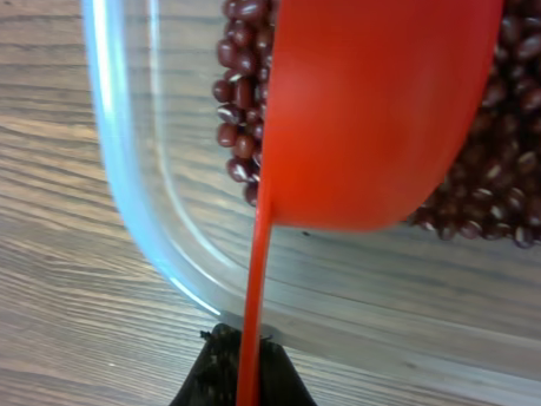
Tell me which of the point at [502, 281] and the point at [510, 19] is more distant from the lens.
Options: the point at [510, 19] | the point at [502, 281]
the point at [502, 281]
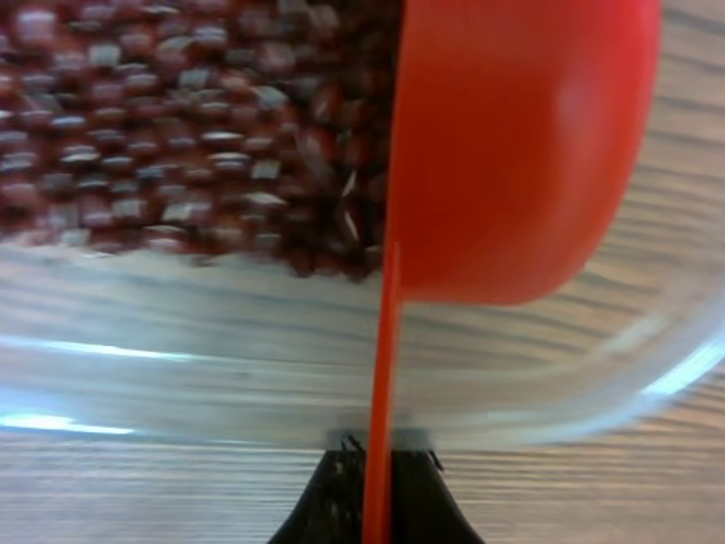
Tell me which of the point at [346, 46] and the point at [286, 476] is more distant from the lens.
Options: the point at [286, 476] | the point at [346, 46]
the point at [286, 476]
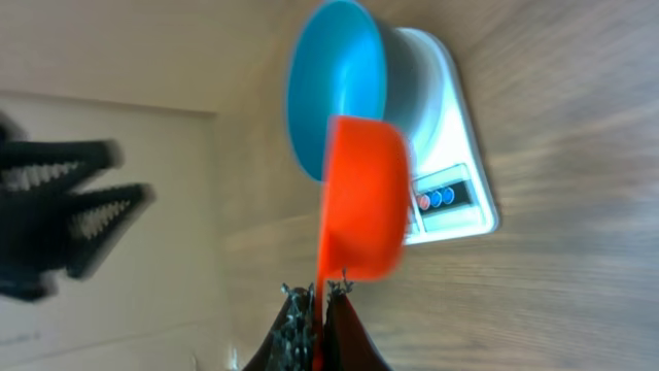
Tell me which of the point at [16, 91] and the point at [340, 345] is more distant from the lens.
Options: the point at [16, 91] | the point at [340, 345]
the point at [16, 91]
